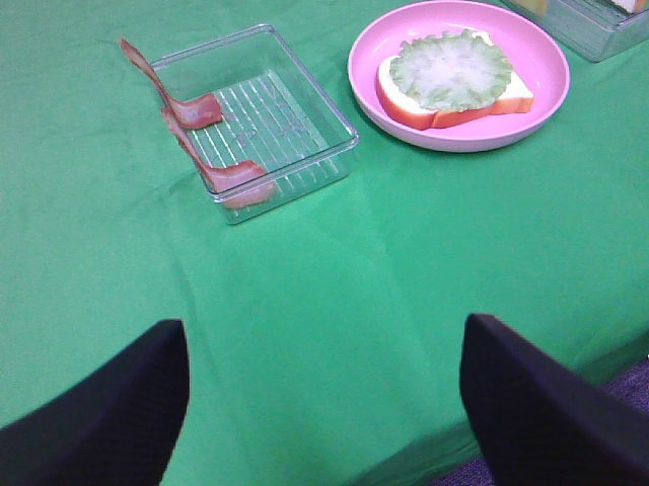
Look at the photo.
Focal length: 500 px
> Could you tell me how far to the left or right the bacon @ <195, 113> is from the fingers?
Something like 4.8 in left.
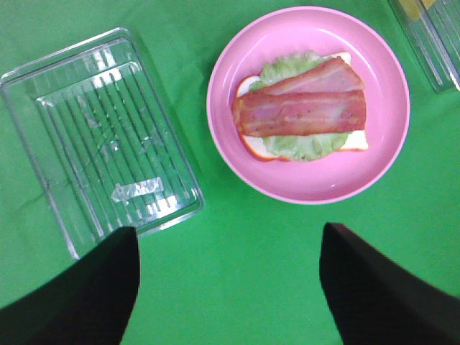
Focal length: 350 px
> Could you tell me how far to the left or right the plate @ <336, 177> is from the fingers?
Something like 4.7 in right.
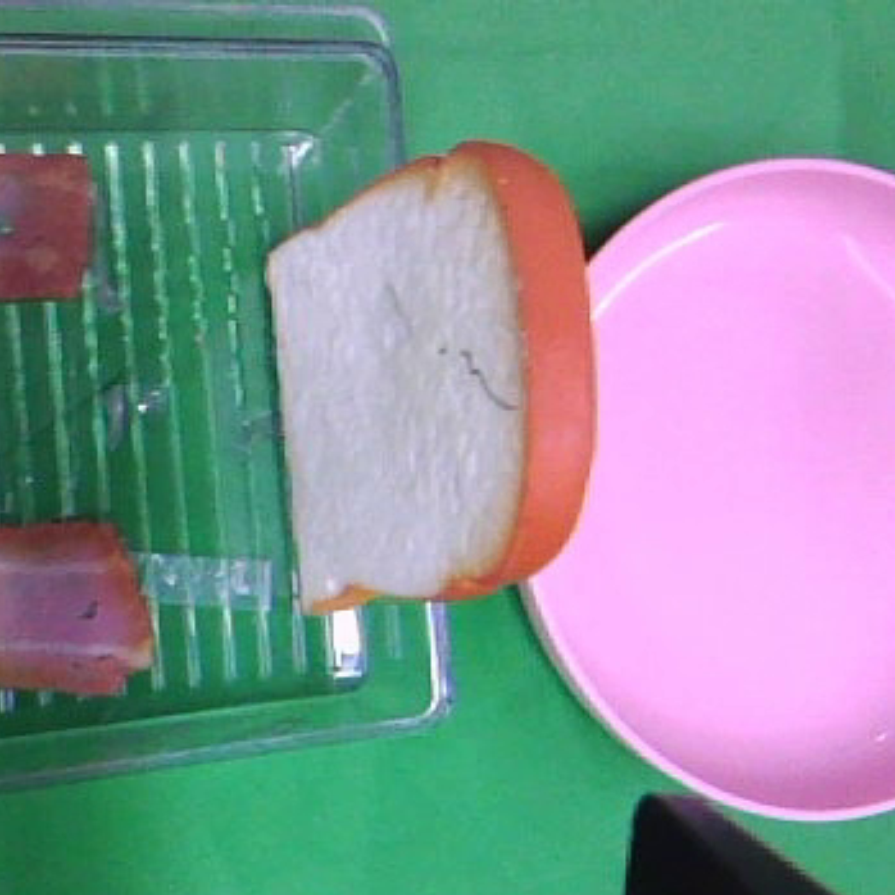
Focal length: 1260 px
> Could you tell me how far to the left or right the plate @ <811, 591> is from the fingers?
Something like 7.4 in right.
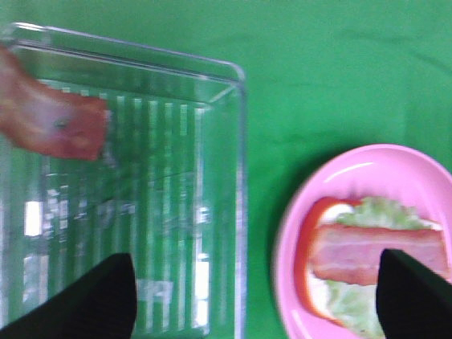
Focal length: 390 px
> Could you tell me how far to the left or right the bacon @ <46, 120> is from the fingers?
Something like 5.0 in left.
